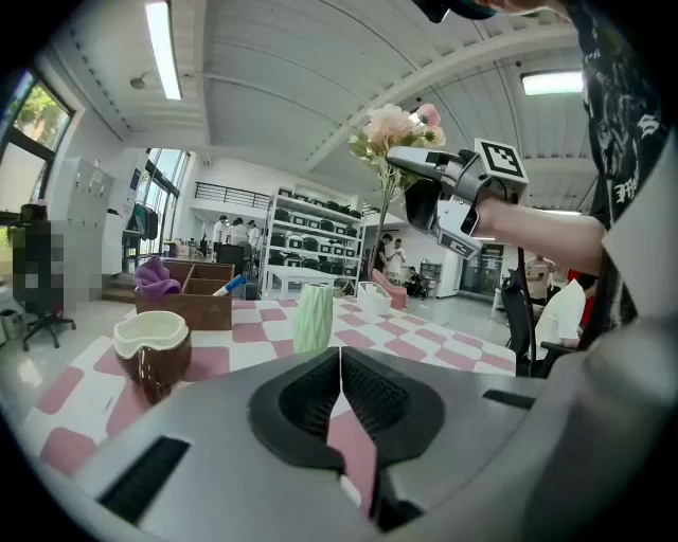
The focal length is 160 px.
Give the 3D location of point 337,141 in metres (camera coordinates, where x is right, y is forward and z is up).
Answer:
(-0.023, 2.017, 1.942)

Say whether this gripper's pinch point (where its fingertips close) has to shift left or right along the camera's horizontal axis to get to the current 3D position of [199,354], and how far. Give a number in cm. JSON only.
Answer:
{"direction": "left", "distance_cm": 21.8}

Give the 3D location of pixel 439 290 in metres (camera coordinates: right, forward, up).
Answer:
(3.373, 4.859, -0.684)

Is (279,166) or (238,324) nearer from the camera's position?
(238,324)

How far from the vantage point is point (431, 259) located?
16.713 feet

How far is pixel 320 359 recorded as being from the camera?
8.8 cm

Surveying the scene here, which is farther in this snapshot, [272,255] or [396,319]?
[272,255]

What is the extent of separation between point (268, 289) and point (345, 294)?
5.688 ft

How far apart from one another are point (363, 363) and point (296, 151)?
11.501 ft

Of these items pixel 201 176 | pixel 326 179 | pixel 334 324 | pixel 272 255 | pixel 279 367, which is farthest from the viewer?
pixel 201 176

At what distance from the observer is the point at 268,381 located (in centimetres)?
5.7

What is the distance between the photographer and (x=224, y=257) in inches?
91.00

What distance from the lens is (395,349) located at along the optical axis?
0.973 ft

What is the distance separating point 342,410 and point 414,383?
147 mm

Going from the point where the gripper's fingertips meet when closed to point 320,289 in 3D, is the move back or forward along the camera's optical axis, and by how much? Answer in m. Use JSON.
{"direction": "forward", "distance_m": 0.099}

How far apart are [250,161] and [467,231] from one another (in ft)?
11.66

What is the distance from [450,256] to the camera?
16.147 feet

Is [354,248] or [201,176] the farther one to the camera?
[201,176]

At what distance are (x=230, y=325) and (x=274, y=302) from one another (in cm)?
22.3

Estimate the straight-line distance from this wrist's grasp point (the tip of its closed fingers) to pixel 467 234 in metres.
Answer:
0.19

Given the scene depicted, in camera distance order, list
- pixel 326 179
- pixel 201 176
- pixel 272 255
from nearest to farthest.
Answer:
pixel 272 255 → pixel 326 179 → pixel 201 176

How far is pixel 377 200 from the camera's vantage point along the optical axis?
13.325 ft

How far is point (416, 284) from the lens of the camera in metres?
5.00

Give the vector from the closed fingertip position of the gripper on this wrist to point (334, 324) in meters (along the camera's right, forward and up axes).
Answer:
(-0.020, 0.284, -0.085)

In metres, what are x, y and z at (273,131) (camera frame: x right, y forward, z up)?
(-1.058, 2.008, 2.260)

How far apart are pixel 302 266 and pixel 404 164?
281.1cm

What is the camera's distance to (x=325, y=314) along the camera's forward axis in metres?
0.21
